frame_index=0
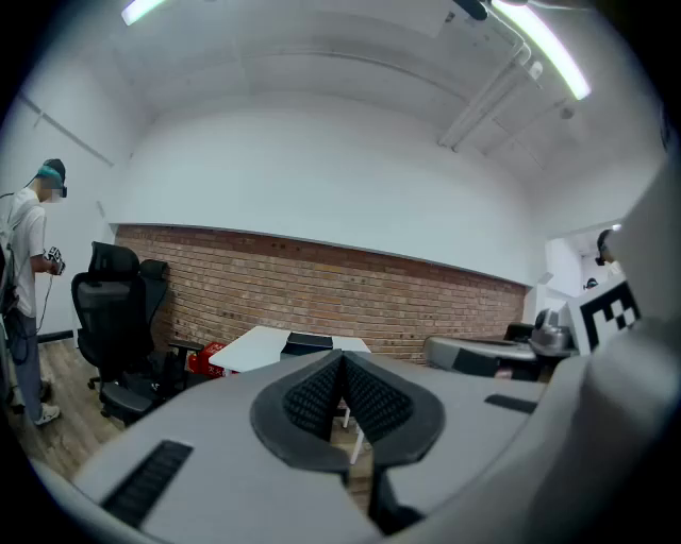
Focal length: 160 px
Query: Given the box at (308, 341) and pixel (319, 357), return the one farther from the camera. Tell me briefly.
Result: The box at (308, 341), by depth.
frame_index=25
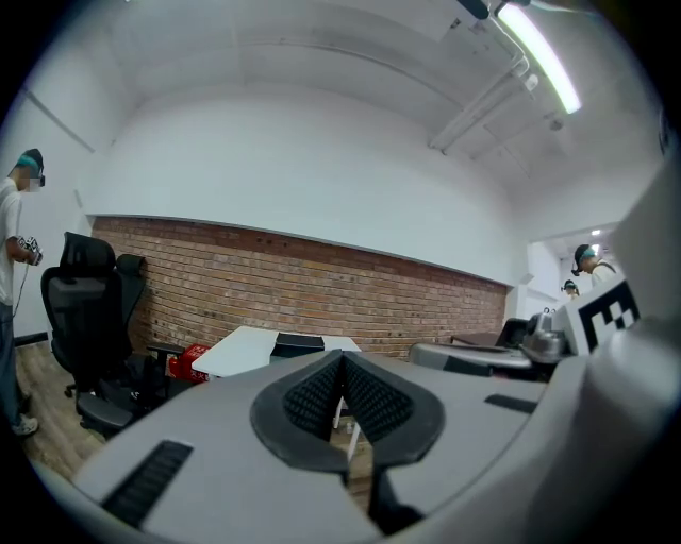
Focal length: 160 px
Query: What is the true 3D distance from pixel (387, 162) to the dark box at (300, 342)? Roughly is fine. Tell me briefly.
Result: Estimated: 1.56 m.
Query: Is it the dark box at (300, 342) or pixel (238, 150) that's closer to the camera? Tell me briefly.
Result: The dark box at (300, 342) is nearer the lens.
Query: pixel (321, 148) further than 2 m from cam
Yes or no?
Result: No
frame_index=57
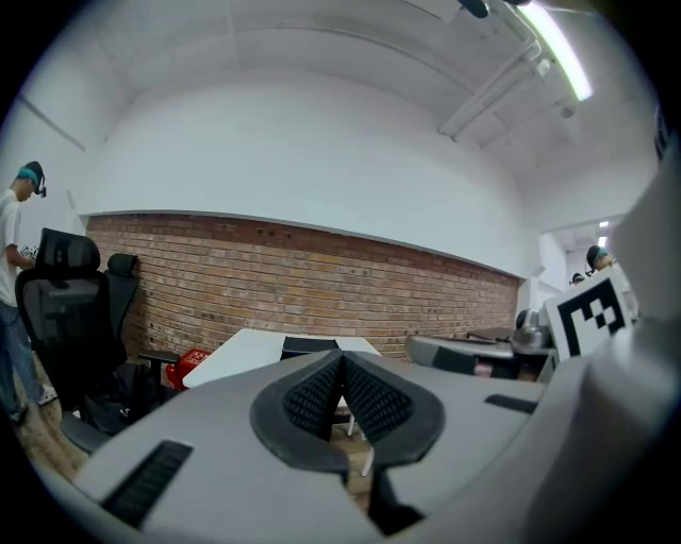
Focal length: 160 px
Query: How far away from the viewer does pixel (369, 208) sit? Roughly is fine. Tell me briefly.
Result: Looks like 0.98 m.
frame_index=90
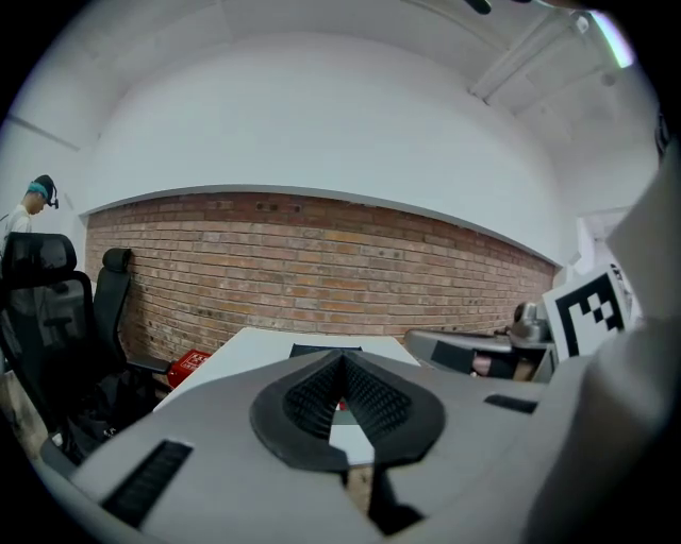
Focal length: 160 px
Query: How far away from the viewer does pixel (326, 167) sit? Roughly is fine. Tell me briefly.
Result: 0.62 m or so.
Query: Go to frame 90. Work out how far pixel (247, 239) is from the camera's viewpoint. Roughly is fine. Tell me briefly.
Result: I'd estimate 0.73 m.
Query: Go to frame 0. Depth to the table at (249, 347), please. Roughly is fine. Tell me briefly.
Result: Its depth is about 0.71 m.
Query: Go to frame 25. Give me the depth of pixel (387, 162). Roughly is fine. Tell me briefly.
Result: It's about 1.25 m away.
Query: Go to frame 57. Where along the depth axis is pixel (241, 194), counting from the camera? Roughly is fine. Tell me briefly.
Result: 0.80 m.
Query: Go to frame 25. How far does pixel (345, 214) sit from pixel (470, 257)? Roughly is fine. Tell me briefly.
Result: Around 1.42 m, point to point.
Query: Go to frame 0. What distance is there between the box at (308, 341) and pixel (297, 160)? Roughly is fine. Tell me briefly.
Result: It's about 1.30 m.
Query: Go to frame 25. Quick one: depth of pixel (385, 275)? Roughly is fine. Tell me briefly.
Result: That's 1.30 m.
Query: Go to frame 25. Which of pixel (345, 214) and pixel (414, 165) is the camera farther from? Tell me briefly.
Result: I think pixel (414, 165).
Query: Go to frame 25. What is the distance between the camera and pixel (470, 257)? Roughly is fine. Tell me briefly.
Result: Somewhere near 1.43 m.
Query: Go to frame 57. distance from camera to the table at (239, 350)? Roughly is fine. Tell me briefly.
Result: 0.61 m from the camera.
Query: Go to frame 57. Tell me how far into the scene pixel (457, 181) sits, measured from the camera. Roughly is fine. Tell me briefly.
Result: Roughly 1.23 m from the viewpoint.
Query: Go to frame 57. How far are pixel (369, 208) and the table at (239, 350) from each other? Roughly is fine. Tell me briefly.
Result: About 1.06 m, straight-line.
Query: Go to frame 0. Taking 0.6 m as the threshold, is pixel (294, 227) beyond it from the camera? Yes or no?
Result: Yes
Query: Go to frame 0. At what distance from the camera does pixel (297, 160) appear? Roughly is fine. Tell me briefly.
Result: Depth: 1.11 m.
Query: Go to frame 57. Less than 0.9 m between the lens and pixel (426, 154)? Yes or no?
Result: No
